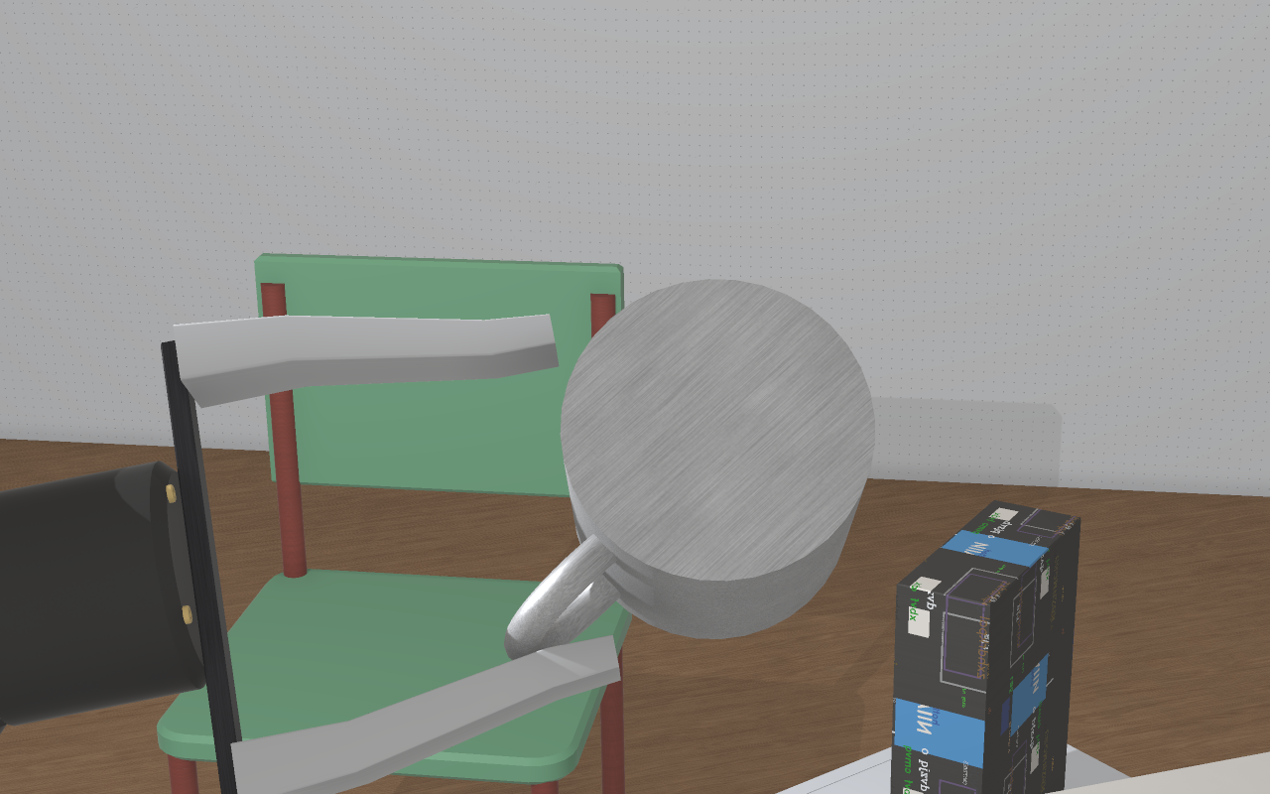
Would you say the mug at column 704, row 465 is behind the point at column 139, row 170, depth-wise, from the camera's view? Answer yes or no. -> No
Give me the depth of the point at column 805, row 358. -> 1.8 ft
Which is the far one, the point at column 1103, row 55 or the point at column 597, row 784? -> The point at column 1103, row 55
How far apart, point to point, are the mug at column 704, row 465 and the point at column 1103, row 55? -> 10.6 ft
